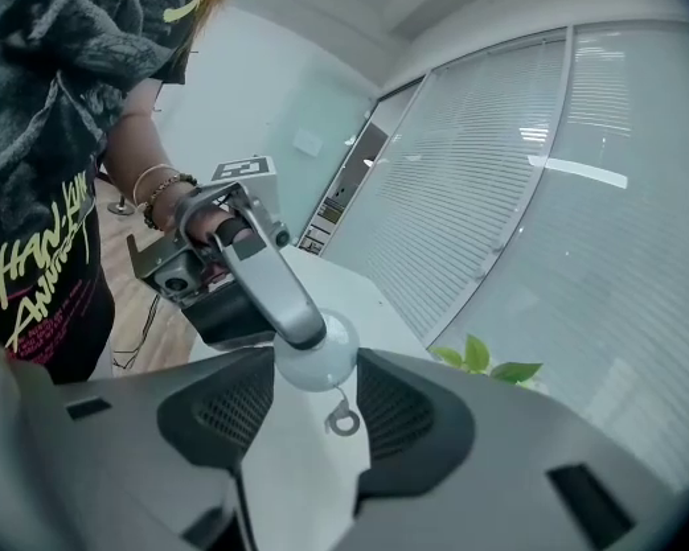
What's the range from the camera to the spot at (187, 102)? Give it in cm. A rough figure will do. 119cm
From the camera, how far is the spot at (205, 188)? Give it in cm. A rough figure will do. 13cm
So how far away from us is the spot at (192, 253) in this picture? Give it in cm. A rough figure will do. 13cm
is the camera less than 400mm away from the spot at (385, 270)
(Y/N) N
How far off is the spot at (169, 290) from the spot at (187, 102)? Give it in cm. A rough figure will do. 249cm
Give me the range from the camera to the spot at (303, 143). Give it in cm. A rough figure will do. 177cm
